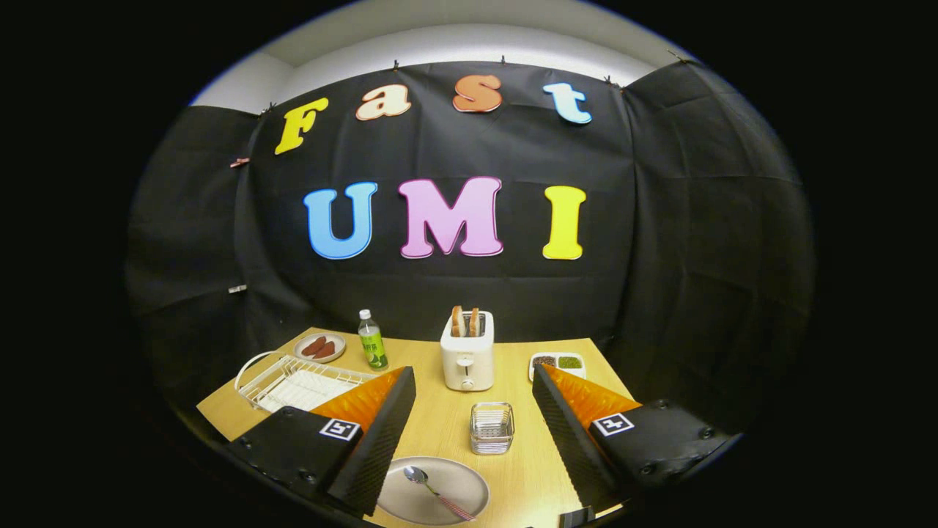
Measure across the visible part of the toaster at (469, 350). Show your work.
Real size ≈ 11.2 cm
Edge pixels: (441, 350), (492, 350)
Size in the image = 492 - 441 = 51 px
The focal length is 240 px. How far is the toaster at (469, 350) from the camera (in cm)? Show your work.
Distance from the camera = focal length · real size / size in the image = 240 · 11.2 / 51 = 52.7 cm
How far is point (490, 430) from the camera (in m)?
0.395
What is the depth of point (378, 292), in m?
0.838
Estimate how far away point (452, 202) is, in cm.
77.5
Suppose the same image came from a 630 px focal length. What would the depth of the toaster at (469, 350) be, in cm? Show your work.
Distance from the camera = focal length · real size / size in the image = 630 · 11.2 / 51 = 138.4 cm
